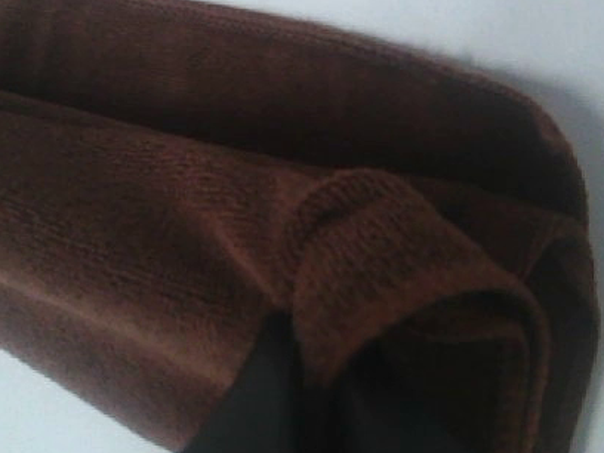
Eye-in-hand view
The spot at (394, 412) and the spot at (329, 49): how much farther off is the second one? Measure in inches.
3.3

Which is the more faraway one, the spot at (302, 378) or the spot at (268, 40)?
spot at (268, 40)

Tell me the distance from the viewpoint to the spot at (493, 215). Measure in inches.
5.9

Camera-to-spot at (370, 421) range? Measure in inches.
3.4

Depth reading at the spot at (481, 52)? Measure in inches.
6.3

